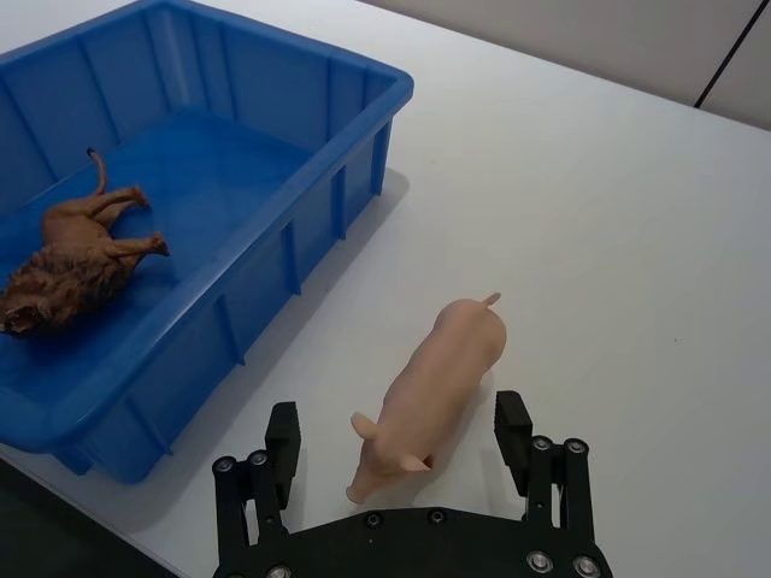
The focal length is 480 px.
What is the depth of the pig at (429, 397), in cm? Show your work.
True size ≈ 8.8 cm
Opposite edges: (347, 495), (498, 317)
Apparent size = √((498 − 347)² + (495 − 317)²) = 233 px
Depth = focal length × true size ÷ apparent size = 480 × 8.8 ÷ 233 = 18.1 cm
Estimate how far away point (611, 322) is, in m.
0.259
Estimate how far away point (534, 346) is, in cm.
24.3
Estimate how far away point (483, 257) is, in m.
0.282
